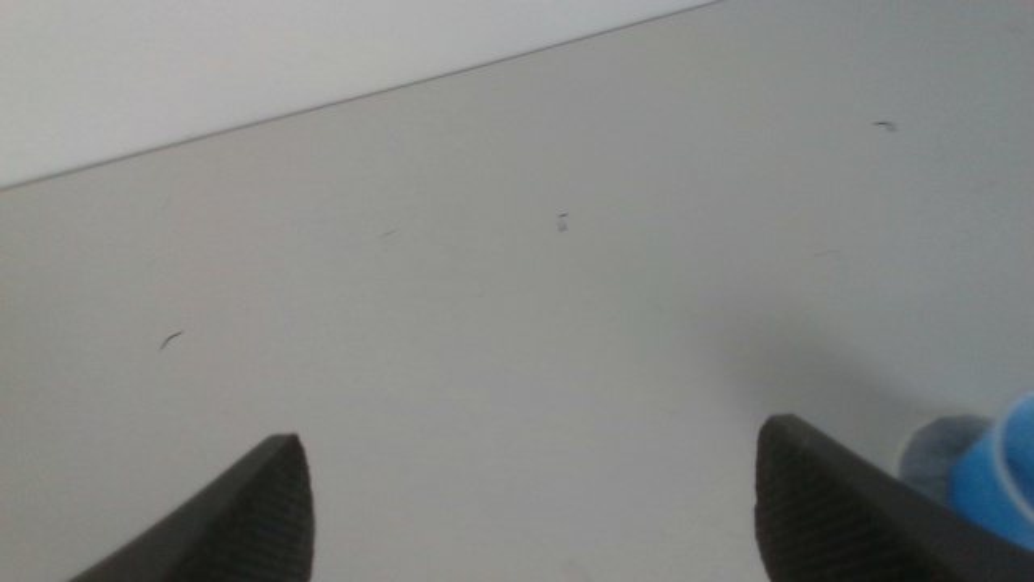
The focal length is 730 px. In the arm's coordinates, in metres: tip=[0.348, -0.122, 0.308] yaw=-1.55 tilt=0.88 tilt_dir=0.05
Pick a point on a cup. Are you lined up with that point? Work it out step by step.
Cup: pixel (1004, 482)
Spot straight below the gripper: below the image
Offset right in the image ~ 0.198 m
Offset up in the image ~ 0.042 m
Image right, in the arm's axes = (cos(yaw), sin(yaw)) = (cos(-1.55), sin(-1.55)) = (0.021, -1.000)
Image up, in the arm's axes = (-sin(yaw), cos(yaw)) = (1.000, 0.021)
Move = offset right * image right + offset up * image up = 0.198 * (0.021, -1.000) + 0.042 * (1.000, 0.021) = (0.046, -0.197) m
Target = tip + move = (0.348, -0.122) + (0.046, -0.197) = (0.394, -0.319) m
Length of the move = sqrt(0.046**2 + (-0.197)**2) = 0.202 m
Lined up (within 0.02 m)? 0.202 >= 0.02, so no
